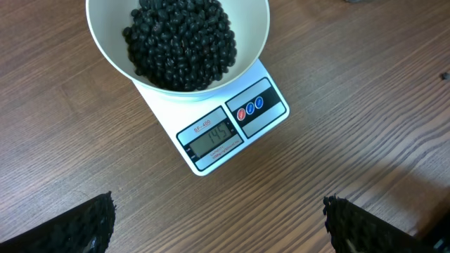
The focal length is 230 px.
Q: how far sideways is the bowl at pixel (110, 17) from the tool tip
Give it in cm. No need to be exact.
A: From here, 12 centimeters to the left.
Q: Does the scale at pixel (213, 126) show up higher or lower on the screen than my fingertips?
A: In the photo, the scale at pixel (213, 126) appears higher than the fingertips.
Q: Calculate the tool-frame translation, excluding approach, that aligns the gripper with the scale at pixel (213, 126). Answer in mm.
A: Move the gripper 15 millimeters to the left and 51 millimeters down.
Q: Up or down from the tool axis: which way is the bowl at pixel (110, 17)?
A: To aim directly at the bowl at pixel (110, 17), the end effector must shift, in its own frame, up.
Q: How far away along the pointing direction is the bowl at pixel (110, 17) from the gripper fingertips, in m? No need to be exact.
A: 0.18 meters more.
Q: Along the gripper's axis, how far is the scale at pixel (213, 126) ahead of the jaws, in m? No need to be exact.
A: Roughly 0.18 meters.
